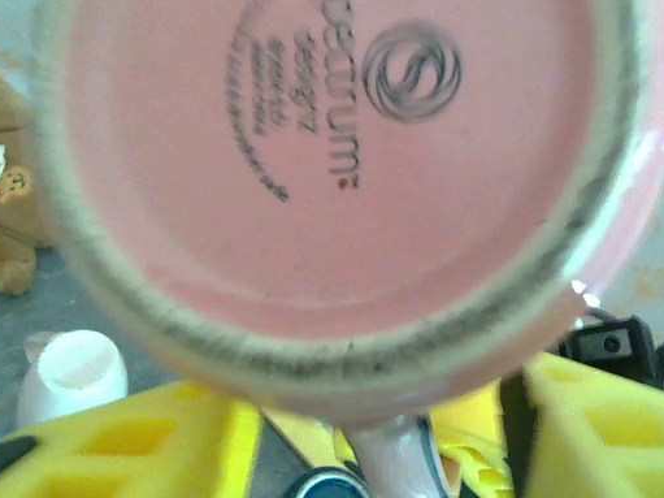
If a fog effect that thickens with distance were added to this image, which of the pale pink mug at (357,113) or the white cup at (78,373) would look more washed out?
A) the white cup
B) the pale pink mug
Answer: A) the white cup
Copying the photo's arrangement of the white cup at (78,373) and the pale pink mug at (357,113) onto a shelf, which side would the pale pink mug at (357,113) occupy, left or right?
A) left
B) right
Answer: B) right
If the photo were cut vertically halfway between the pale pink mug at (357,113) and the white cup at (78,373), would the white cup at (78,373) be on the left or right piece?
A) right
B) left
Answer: B) left
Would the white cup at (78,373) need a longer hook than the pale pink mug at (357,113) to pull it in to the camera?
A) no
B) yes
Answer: B) yes
